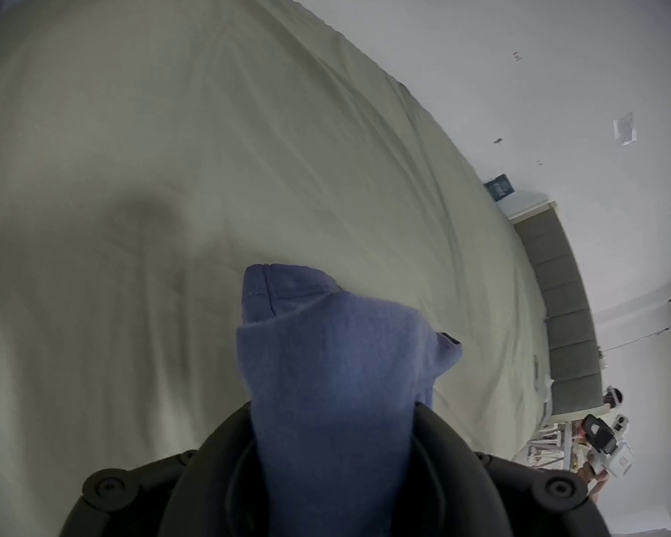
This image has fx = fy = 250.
Question: What distance is pixel column 540, row 336 from the camera at? Measure in centimetres.
Answer: 79.6

Question: How far is pixel column 177, row 85 to pixel column 538, row 371? Measure in centimetres.
Answer: 112.4

Question: How far does pixel column 521, row 319 sit from pixel column 531, row 227? Measure in centimetres.
Answer: 100.3

Question: Is pixel column 531, row 227 nearer to the point the photo was taken from than pixel column 177, row 85? (Y/N)
Answer: N

Question: Can you tell if pixel column 521, row 319 is more than 40 centimeters away from the camera? (Y/N)
Answer: Y

Question: Not the pixel distance, the real one: how far is pixel column 379, row 102 from pixel column 540, row 336? Measure in centimetres.
Answer: 102.7

Question: What is the distance between the camera and pixel column 379, row 102? Measure in centimetres.
Answer: 41.8

Question: Is it pixel column 522, row 268 or pixel column 538, row 371 that's farther from the camera?
Answer: pixel column 522, row 268

